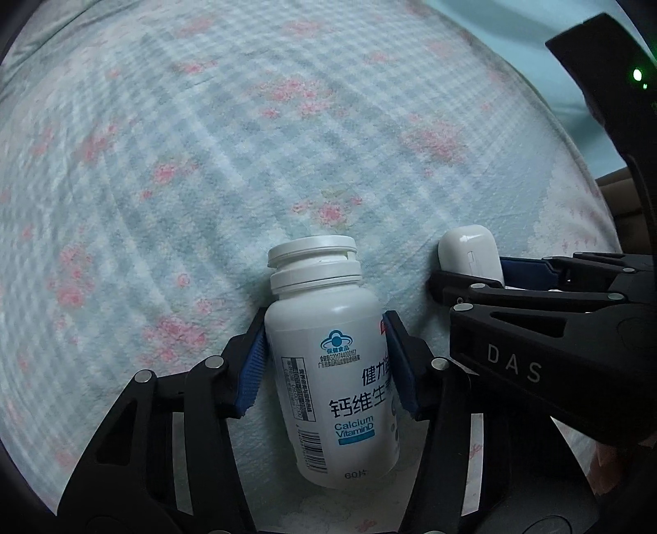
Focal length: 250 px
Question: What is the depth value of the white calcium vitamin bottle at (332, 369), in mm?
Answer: 76 millimetres

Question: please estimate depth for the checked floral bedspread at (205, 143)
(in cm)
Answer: 12.1 centimetres

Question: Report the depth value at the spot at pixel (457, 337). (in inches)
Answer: 2.8 inches

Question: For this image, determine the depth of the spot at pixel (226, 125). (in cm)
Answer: 12.6 centimetres

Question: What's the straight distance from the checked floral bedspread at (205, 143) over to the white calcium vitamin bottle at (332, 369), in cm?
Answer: 13.1 centimetres

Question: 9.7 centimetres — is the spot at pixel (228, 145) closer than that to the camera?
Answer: No

